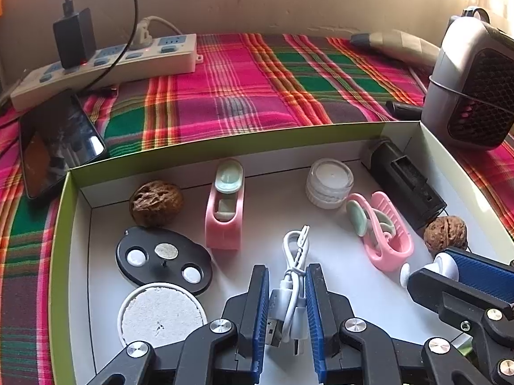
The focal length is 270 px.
Width across the small jar at column 329, row 184, please. I'd put it at 1.0 in.
Distance of the black disc from the lens? Maybe 4.1 in.
